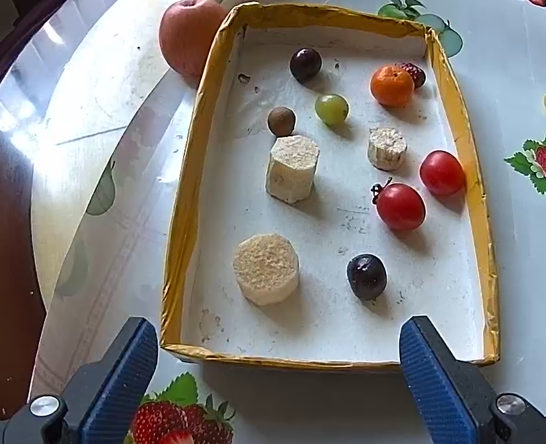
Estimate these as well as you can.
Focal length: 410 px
the surface at 2,196–the surface at 326,266 distance (cm): 32
Euclidean the surface at 164,368–the surface at 509,122 (cm): 34
the surface at 326,266/the surface at 2,196 farther from lens: surface at 2,196
distance between the surface at 509,124 and the surface at 339,48 (cm): 17
